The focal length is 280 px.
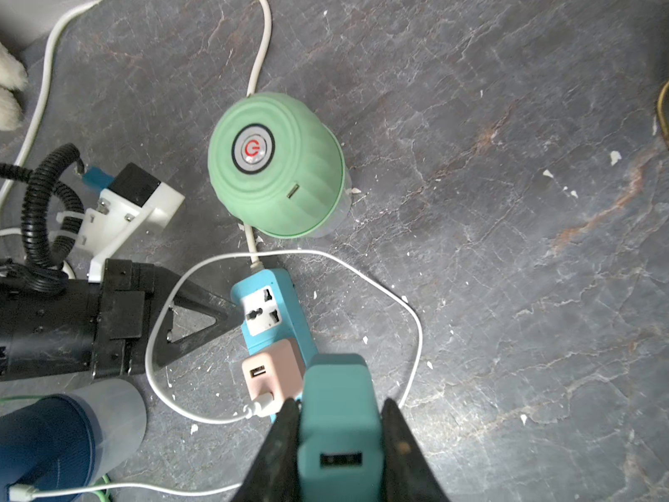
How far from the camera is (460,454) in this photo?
23.0cm

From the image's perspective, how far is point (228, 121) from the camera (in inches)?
6.93

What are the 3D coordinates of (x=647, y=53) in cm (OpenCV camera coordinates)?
(24.5, -14.3, 21.0)

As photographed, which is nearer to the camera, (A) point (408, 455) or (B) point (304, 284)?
(A) point (408, 455)

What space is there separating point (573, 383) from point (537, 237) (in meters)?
0.109

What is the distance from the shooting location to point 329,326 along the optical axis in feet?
0.876

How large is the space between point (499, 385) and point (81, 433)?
0.366m

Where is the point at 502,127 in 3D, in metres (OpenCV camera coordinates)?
(0.144, -0.098, 0.235)

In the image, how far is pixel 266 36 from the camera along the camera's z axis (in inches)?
11.75

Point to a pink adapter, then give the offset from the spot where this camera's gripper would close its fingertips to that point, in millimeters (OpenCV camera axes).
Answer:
[269,370], offset (-52, 31, 113)

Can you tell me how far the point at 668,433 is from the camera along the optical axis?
0.194 metres

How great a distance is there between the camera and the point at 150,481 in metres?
0.312

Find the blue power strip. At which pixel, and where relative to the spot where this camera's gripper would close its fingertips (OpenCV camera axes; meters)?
(294, 321), offset (-0.039, 0.007, 0.155)

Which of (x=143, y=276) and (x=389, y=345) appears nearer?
(x=143, y=276)

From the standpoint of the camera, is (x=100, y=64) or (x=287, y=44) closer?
(x=287, y=44)

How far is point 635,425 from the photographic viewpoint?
20.0 centimetres

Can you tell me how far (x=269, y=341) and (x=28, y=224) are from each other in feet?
0.537

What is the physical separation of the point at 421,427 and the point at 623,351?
165 mm

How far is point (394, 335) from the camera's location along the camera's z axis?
0.250 metres

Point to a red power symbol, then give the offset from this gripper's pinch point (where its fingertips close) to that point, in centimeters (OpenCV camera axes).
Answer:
[252, 149], offset (-5.3, -10.7, 7.6)
